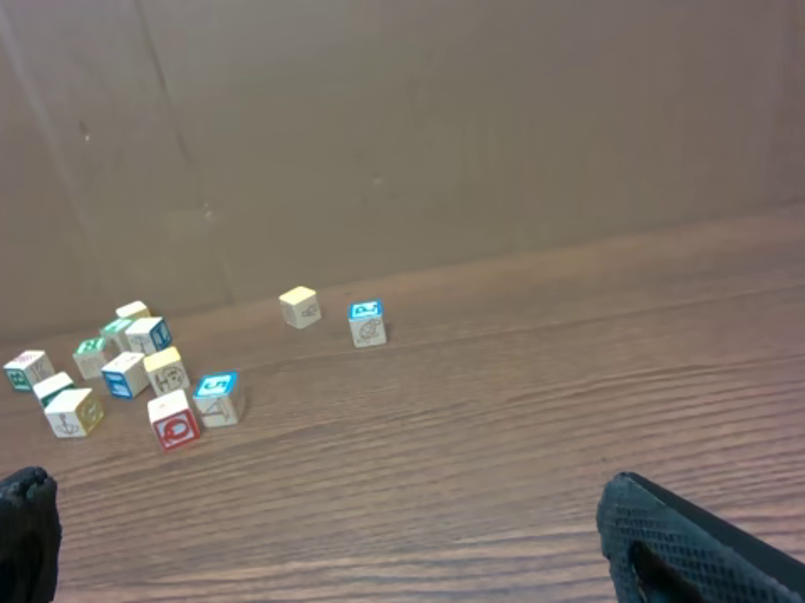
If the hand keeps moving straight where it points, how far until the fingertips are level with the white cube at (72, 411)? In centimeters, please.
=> 29.7 centimeters
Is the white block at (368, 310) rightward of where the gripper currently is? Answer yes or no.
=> yes
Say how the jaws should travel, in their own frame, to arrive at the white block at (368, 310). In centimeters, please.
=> 2.0 centimeters right / 13.9 centimeters down / 36.3 centimeters forward
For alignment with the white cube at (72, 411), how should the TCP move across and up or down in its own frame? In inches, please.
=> 8.9 inches left / 7.9 inches down
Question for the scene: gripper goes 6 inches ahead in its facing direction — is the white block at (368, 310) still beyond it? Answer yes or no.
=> yes
